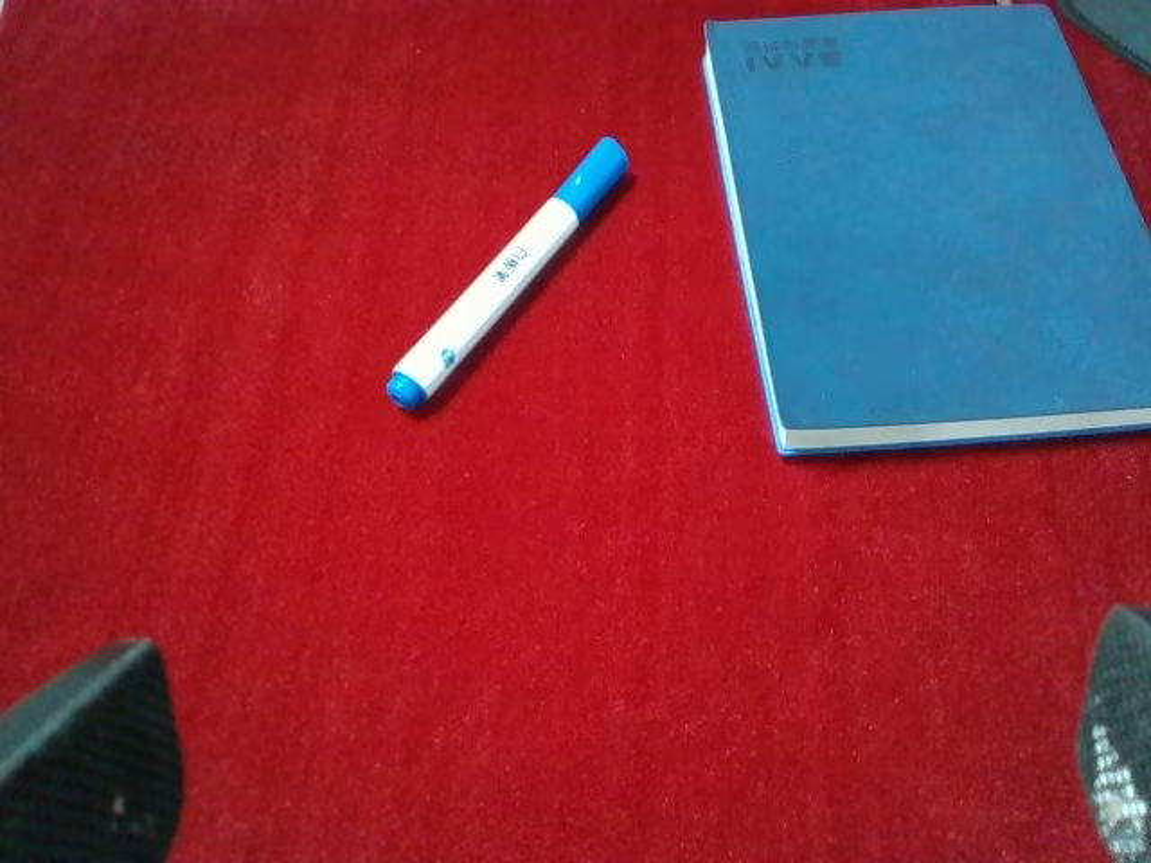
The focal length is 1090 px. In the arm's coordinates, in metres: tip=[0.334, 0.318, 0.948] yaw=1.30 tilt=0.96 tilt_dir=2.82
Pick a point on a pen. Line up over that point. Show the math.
Pen: pixel (509, 274)
Spot straight below the gripper: below the picture
Offset right in the picture ≈ -0.017 m
Offset up in the picture ≈ 0.226 m
Picture right, in the arm's axes = (cos(yaw), sin(yaw)) = (cos(1.30), sin(1.30)) = (0.267, 0.964)
Picture up, in the arm's axes = (-sin(yaw), cos(yaw)) = (-0.964, 0.267)
Move = offset right · picture right + offset up · picture up = -0.017 · (0.267, 0.964) + 0.226 · (-0.964, 0.267) = (-0.222, 0.044) m
Goal = tip + move = (0.334, 0.318) + (-0.222, 0.044) = (0.112, 0.362) m
Length of the move = √((-0.222)² + 0.044²) = 0.226 m
Lined up already (within 0.02 m)? 0.226 ≥ 0.02, so no
